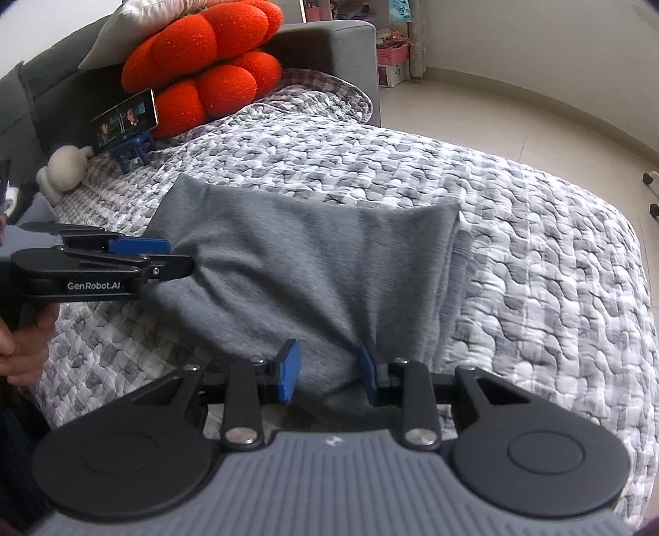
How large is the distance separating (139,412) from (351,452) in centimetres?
4.9

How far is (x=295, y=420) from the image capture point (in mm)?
132

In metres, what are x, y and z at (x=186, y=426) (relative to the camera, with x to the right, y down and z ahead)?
(-0.031, 0.033, 0.055)

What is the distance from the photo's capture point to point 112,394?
0.534 ft

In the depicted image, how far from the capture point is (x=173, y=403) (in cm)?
6.4

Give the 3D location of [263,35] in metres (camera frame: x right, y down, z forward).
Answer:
(-0.117, -0.415, 0.405)

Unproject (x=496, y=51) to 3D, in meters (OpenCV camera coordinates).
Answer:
(1.004, -1.349, 1.287)

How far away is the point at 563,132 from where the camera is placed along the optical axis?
47.98 inches

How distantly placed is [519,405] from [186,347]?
7.27 inches

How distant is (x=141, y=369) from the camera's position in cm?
17.5

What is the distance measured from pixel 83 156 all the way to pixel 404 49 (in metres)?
1.737

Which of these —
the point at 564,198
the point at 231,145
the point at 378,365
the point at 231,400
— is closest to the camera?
the point at 231,400

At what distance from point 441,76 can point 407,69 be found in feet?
0.844

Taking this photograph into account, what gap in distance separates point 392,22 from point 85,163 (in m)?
1.775

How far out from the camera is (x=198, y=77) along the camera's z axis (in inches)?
16.20

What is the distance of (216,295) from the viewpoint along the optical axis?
159mm

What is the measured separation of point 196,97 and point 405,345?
0.499m

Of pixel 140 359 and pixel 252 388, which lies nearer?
pixel 252 388

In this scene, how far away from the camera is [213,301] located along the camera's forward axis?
0.159m

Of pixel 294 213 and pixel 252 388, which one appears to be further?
pixel 294 213

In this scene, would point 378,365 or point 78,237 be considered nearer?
point 378,365

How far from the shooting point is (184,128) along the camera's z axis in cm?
42.1

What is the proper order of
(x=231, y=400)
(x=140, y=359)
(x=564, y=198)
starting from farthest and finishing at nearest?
(x=564, y=198), (x=140, y=359), (x=231, y=400)
